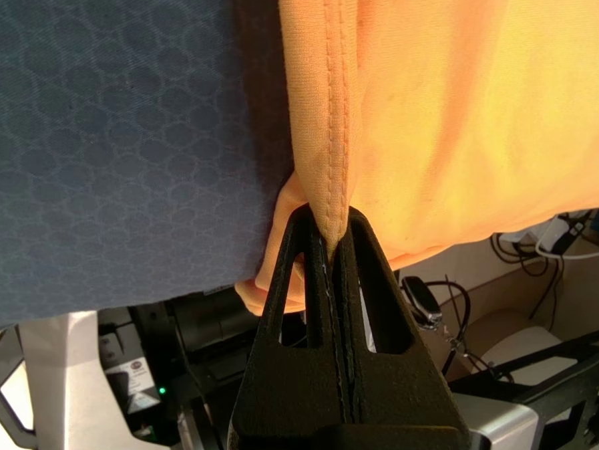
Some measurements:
### Distance of the garment seen at (527, 105) from the lens?
15.0 centimetres.

### Does the camera see the spot at pixel (31, 328) from a shorter distance than the spot at pixel (330, 272)? Return a boolean.
False

### Which lies at the greater depth: the spot at pixel (171, 127) or the spot at pixel (65, 443)?
The spot at pixel (65, 443).

### Of the spot at pixel (468, 60) and the spot at pixel (206, 307), which lies nearer to the camera?
The spot at pixel (468, 60).

### Based on this photo, what's the distance between the spot at pixel (171, 127) and the garment seen at (527, 105)?
12.0 centimetres.

### Give the depth of the spot at pixel (519, 312) relative to the camera.
125.5 centimetres.

